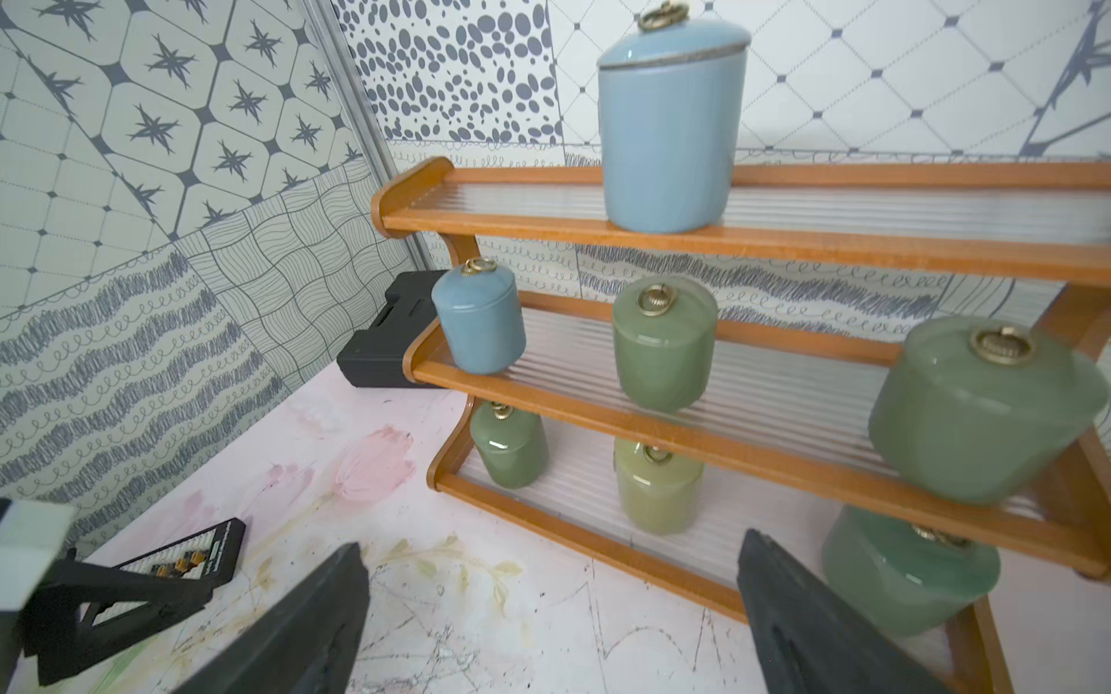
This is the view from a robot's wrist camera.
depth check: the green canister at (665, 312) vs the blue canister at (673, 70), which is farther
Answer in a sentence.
The green canister is deeper.

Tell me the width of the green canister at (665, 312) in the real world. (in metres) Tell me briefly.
Probably around 0.070 m.

